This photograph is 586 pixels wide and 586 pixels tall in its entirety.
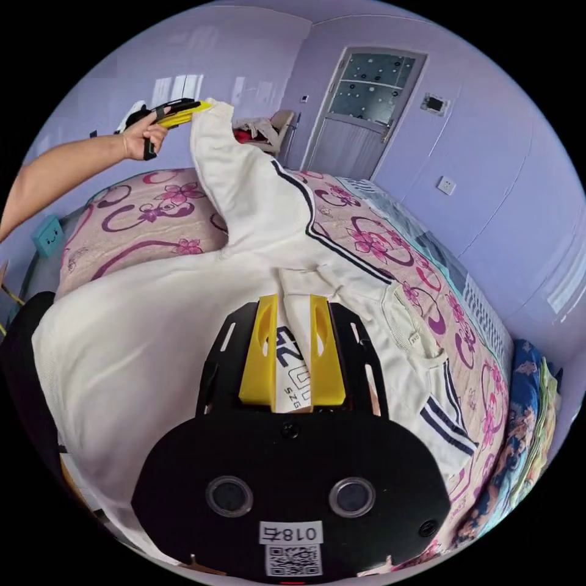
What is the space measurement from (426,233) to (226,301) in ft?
3.883

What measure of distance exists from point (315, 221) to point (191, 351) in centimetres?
42.8

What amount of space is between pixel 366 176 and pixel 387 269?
4.187 ft

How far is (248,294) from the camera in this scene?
0.258 metres

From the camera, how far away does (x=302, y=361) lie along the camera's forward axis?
22.5cm

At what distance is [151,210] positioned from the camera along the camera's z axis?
0.971 feet

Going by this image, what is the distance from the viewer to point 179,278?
23.5 centimetres

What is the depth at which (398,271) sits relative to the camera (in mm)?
430

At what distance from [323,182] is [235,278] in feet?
2.397

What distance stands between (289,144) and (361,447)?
7.818 ft

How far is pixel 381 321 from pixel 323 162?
1.847 metres

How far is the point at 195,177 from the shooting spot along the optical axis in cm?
42.8

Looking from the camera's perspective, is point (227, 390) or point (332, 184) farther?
point (332, 184)

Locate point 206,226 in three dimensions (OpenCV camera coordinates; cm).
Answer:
(-18.8, -15.2, 31.8)

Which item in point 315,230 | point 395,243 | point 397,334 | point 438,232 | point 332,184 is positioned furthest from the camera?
point 438,232

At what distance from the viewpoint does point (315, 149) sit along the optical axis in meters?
1.440

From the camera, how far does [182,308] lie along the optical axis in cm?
21.2

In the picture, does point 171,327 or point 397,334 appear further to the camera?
point 397,334

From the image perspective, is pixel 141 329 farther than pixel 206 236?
No

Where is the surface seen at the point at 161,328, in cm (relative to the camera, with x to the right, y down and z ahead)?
(-17.6, 3.8, 18.7)

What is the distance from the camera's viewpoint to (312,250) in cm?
36.7

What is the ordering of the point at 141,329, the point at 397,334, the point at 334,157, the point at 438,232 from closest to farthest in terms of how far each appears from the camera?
the point at 141,329 < the point at 397,334 < the point at 438,232 < the point at 334,157

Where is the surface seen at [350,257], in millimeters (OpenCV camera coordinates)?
(128, -98, 390)
